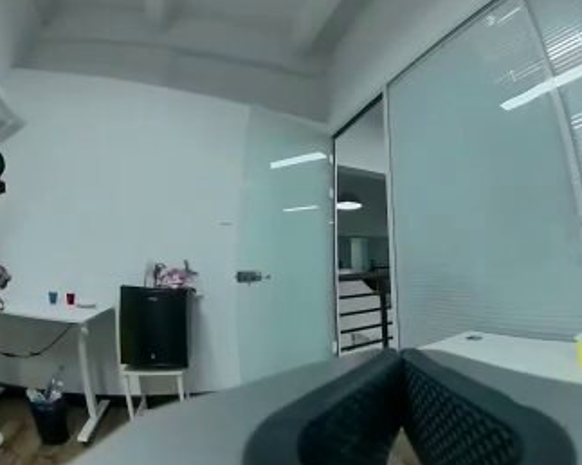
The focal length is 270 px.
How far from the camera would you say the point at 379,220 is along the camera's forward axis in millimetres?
2632

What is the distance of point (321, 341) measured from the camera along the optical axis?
7.449 feet

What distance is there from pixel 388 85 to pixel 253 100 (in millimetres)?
1360

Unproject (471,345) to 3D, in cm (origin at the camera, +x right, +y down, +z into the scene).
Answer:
(59.4, 41.9, 77.5)

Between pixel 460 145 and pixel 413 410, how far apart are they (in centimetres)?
136.1

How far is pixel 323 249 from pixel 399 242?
3.077 ft

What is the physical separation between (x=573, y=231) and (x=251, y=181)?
2.11 meters

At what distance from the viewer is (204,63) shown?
8.049 feet

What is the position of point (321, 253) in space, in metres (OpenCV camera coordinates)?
(0.258, 0.182, 2.399)

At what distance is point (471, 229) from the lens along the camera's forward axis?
3.405ft

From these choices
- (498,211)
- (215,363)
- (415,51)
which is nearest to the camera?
(498,211)

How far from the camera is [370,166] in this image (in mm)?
2788

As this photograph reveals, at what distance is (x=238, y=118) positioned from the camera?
94.52 inches

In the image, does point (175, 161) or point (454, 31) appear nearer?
point (454, 31)

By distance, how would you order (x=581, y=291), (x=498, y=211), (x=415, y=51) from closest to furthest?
(x=581, y=291), (x=498, y=211), (x=415, y=51)

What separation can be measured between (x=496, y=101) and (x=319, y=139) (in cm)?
181.2

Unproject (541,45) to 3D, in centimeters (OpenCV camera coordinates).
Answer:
(95.1, -79.0, 63.6)

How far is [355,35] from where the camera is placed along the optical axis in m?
2.29

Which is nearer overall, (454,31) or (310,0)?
(454,31)

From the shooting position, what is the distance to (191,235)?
2160 mm

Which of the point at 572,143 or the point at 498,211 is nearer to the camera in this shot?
the point at 572,143

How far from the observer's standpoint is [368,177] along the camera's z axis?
279.2 centimetres

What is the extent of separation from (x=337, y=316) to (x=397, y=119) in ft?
5.62
